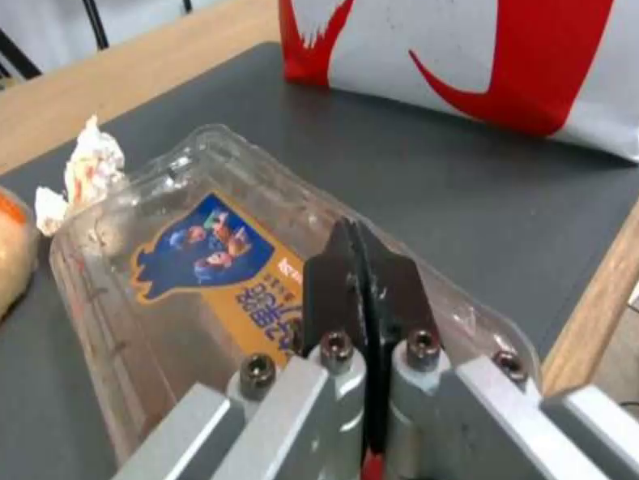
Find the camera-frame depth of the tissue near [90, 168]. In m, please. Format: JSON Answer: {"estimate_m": 0.221}
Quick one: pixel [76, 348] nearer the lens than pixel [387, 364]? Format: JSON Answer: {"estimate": false}
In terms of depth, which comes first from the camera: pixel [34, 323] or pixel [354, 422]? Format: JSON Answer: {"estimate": "pixel [354, 422]"}
